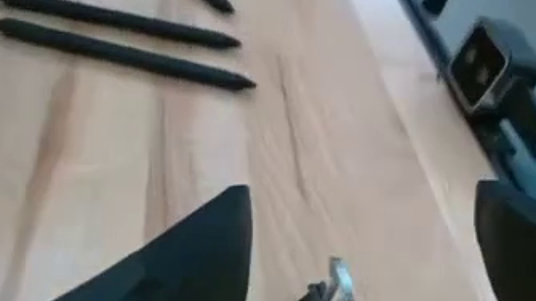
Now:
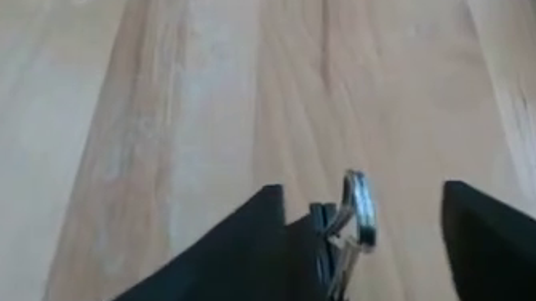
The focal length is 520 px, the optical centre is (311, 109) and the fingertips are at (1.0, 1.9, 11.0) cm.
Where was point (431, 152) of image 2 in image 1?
[388, 232]
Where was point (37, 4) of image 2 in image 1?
[84, 171]
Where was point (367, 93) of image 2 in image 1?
[334, 197]
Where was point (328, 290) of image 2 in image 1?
out of view
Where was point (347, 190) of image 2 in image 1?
[333, 270]
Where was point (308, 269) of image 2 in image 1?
out of view
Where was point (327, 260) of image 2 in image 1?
out of view
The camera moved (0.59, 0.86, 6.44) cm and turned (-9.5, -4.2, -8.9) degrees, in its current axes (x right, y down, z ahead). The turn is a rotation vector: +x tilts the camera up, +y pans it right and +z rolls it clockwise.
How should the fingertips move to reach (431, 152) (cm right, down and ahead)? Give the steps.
Match in image 1: (388, 232)
Lens distortion: small
Corrected for the turn = (388, 232) rotated by (9.5, 4.2, 8.9) degrees = (412, 158)
Parallax in x = 412 - 431 = -19 px
Pixels from centre = 412 - 311 = 101 px
Depth = (focal length * move right - pixels from centre * move ahead) / parallax = (520 * 0.59 - 101 * 6.44) / (-19) = (306.8 - 650.44) / (-19) = -343.64 / (-19) = 18.1 cm
Right of the camera = (x - centre x) * depth / focal length = (431 - 311) * 18.1 / 520 = 4.2 cm
Down from the camera = (y - centre y) * depth / focal length = (152 - 109) * 18.1 / 520 = 1.5 cm
Offset = (right, down, depth) - fingertips = (4.2, 1.5, 18.1) - (1.0, 1.9, 11.0) = (3.2, -0.4, 7.1) cm
Between the fingers? no
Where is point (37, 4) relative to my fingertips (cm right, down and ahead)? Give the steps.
Match in image 1: (84, 171)
Lens distortion: small
Corrected for the turn = (84, 171) rotated by (9.5, 4.2, 8.9) degrees = (128, 52)
Parallax in x = 128 - 37 = 91 px
Pixels from centre = 128 - 311 = -183 px
Depth = (focal length * move right - pixels from centre * move ahead) / parallax = (520 * 0.59 - (-183) * 6.44) / 91 = (306.8 - (-1178.52)) / 91 = 1485.32 / 91 = 16.3 cm
Right of the camera = (x - centre x) * depth / focal length = (37 - 311) * 16.3 / 520 = -8.6 cm
Down from the camera = (y - centre y) * depth / focal length = (4 - 109) * 16.3 / 520 = -3.3 cm
Offset = (right, down, depth) - fingertips = (-8.6, -3.3, 16.3) - (1.0, 1.9, 11.0) = (-9.6, -5.2, 5.3) cm
Between the fingers? no
